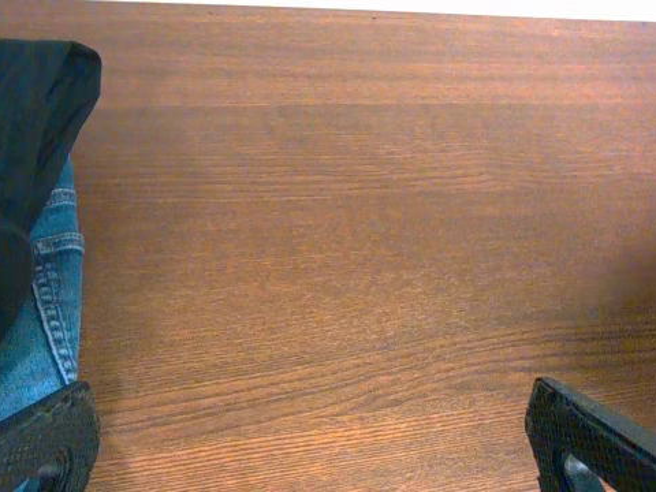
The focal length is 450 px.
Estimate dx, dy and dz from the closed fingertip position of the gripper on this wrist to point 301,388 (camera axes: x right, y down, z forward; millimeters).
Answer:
(-14, 61, 198)

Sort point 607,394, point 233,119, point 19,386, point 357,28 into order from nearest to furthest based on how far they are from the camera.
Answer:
point 19,386, point 607,394, point 233,119, point 357,28

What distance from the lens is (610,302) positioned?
36.9 centimetres

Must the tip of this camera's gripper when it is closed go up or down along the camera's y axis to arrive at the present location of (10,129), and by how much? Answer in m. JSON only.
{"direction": "up", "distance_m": 0.104}

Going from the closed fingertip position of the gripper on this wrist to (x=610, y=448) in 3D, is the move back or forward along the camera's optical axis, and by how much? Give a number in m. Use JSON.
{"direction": "back", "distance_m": 0.024}

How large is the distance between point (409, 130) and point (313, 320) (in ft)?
0.70

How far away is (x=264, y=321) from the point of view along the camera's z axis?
310mm

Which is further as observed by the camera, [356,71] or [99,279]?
[356,71]

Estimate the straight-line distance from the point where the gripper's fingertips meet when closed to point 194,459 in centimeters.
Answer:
20.7

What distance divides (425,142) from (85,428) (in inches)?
15.12

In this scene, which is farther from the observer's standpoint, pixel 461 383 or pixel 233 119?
pixel 233 119

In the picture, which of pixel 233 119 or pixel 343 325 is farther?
pixel 233 119

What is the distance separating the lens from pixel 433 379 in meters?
0.31

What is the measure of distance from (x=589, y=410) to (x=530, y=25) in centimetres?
59.0

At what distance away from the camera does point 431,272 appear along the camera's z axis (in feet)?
1.16

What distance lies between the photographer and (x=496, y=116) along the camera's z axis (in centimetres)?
45.4

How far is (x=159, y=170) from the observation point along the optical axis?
0.36m

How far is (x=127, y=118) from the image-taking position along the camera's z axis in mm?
376

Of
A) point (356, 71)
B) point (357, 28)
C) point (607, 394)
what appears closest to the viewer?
point (607, 394)

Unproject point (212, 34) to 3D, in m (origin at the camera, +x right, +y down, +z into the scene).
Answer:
(-0.117, -0.213, 0.443)

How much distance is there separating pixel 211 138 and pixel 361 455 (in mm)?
275

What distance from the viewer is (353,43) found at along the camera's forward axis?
473 millimetres

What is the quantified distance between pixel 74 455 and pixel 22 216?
0.22 metres

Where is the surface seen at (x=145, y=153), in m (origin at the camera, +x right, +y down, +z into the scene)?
(-0.151, -0.076, 0.362)

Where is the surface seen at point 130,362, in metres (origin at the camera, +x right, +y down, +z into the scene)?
(-0.128, 0.076, 0.282)

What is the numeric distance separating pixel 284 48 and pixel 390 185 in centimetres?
18.8

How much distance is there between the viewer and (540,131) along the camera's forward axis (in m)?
0.46
